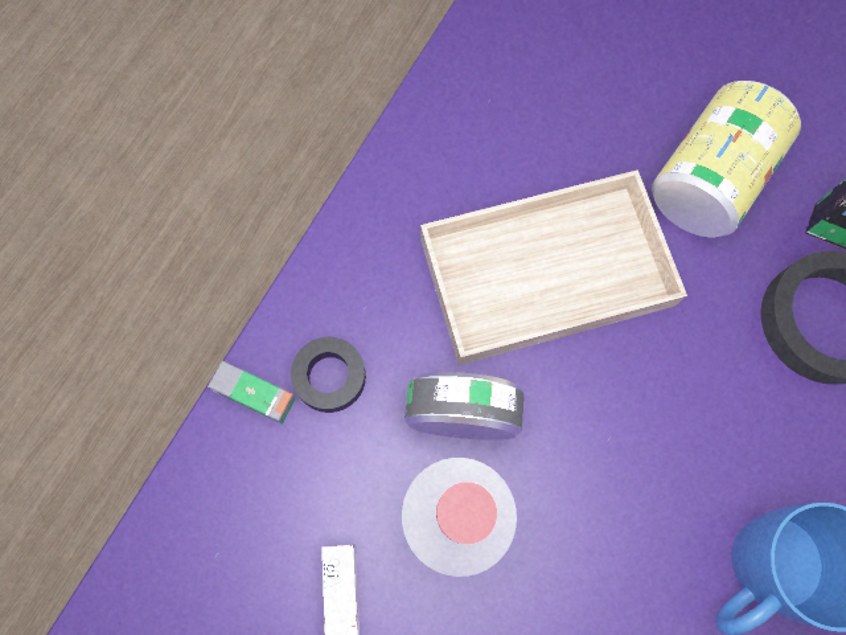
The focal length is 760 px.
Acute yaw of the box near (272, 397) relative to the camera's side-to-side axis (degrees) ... 25
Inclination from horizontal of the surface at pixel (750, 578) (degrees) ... 85
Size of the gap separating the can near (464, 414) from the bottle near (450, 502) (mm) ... 29
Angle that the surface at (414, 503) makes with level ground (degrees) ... 63
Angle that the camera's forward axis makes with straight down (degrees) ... 16
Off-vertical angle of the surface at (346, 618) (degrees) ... 90
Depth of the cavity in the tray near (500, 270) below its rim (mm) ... 25
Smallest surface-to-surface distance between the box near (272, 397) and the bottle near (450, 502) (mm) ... 113
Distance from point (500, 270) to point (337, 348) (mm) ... 148
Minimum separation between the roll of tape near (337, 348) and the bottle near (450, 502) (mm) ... 81
